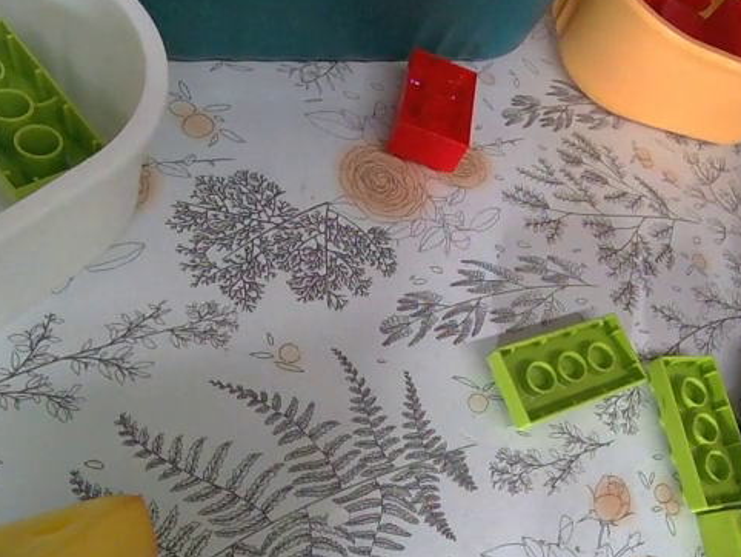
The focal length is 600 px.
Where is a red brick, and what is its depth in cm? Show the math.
Position in the image: (434, 106)
Edges: (423, 165), (450, 61)
Size in the image = sqrt((450 - 423)^2 + (165 - 61)^2) = 107 px
Actual size: about 5.1 cm
Distance = focal length * actual size / size in the image = 600 * 5.1 / 107 = 28.6 cm
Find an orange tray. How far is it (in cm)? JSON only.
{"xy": [680, 85], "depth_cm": 30.7}
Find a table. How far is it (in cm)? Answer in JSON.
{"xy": [295, 239], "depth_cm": 23.3}
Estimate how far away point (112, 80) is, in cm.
19.1
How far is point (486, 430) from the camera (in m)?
0.228
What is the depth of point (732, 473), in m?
0.247
